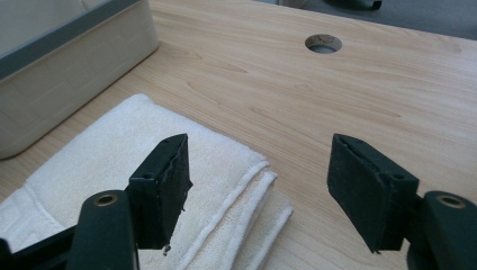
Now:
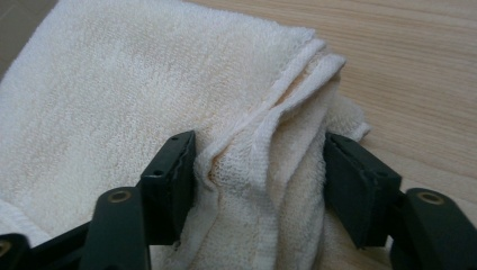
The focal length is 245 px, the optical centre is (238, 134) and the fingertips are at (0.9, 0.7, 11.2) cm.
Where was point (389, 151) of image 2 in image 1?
[298, 229]
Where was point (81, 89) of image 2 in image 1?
[123, 160]
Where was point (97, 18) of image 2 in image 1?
[146, 122]
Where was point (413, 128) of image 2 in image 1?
[311, 216]
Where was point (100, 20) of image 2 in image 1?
[147, 123]
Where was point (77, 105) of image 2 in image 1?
[117, 169]
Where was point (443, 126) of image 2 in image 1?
[326, 217]
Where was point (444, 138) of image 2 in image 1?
[325, 225]
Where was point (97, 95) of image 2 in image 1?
[131, 165]
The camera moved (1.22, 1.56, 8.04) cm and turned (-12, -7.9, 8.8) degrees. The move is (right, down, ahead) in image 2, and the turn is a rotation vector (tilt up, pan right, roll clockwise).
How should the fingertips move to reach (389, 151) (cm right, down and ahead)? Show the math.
In image 1: (298, 229)
Lens distortion: small
Corrected for the turn = (298, 229) rotated by (12, 7.9, -8.8) degrees = (341, 164)
Parallax in x = 341 - 389 = -48 px
Pixels from centre = 341 - 238 = 103 px
Depth = (focal length × move right - pixels from centre × move ahead) / parallax = (245 × 1.22 - 103 × 8.04) / (-48) = (298.9 - 828.12) / (-48) = -529.22 / (-48) = 11.0 cm
Right of the camera = (x - centre x) × depth / focal length = (389 - 238) × 11.0 / 245 = 6.8 cm
Down from the camera = (y - centre y) × depth / focal length = (151 - 134) × 11.0 / 245 = 0.8 cm
From the fingertips = (right, down, depth) - fingertips = (6.8, 0.8, 11.0) - (0.9, 0.7, 11.2) = (5.9, 0.1, -0.2) cm
Would closing now pinch that exact spot? no
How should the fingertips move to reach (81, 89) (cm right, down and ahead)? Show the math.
In image 1: (123, 160)
Lens distortion: small
Corrected for the turn = (123, 160) rotated by (12, 7.9, -8.8) degrees = (164, 122)
Parallax in x = 164 - 81 = 83 px
Pixels from centre = 164 - 238 = -74 px
Depth = (focal length × move right - pixels from centre × move ahead) / parallax = (245 × 1.22 - (-74) × 8.04) / 83 = (298.9 - (-594.96)) / 83 = 893.86 / 83 = 10.8 cm
Right of the camera = (x - centre x) × depth / focal length = (81 - 238) × 10.8 / 245 = -6.9 cm
Down from the camera = (y - centre y) × depth / focal length = (89 - 134) × 10.8 / 245 = -2.0 cm
From the fingertips = (right, down, depth) - fingertips = (-6.9, -2.0, 10.8) - (0.9, 0.7, 11.2) = (-7.8, -2.7, -0.4) cm
Would closing now pinch that exact spot? no
